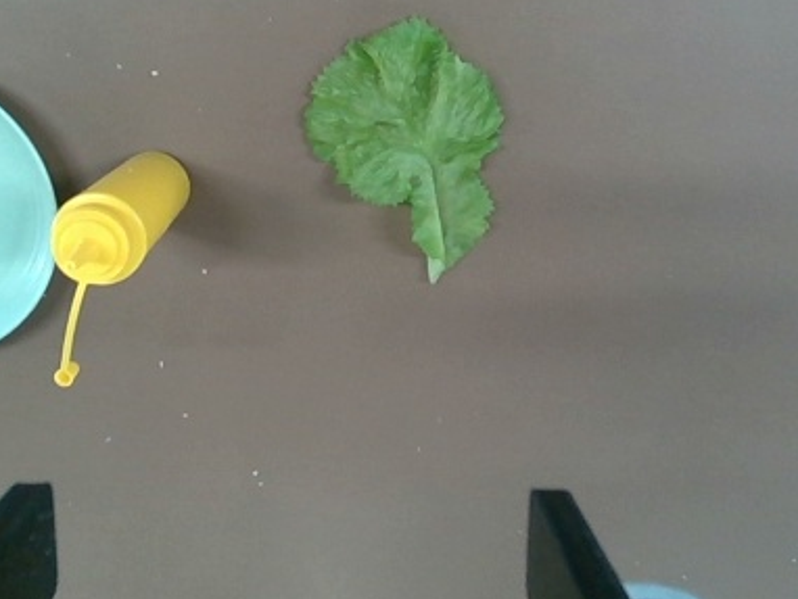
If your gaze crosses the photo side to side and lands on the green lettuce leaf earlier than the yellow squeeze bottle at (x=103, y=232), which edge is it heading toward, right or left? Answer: left
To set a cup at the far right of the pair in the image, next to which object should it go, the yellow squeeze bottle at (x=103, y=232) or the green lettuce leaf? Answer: the green lettuce leaf
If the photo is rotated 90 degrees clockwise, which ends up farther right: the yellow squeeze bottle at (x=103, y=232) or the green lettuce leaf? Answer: the green lettuce leaf
